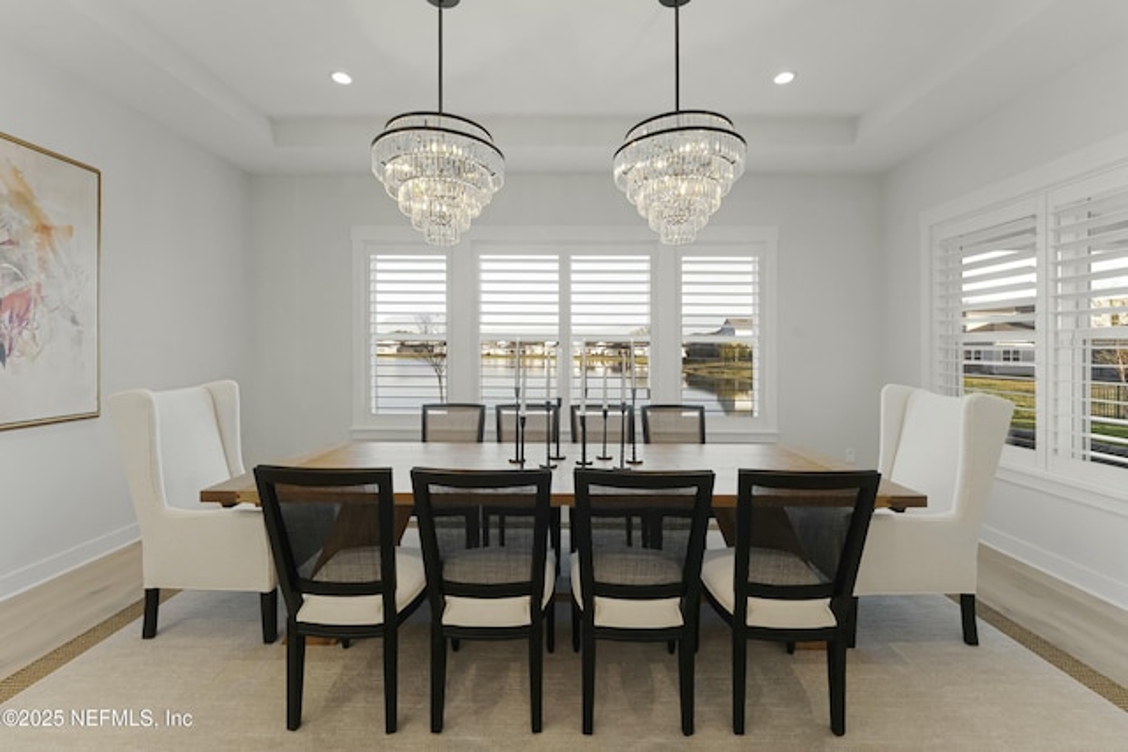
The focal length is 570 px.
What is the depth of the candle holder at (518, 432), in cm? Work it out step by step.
Opposite edges: (522, 404), (516, 465)
True size ≈ 29.5 cm
Size in pixels = √((522 − 516)² + (465 − 404)²) = 61 px
Depth = focal length × true size ÷ size in pixels = 570 × 29.5 ÷ 61 = 275.7 cm
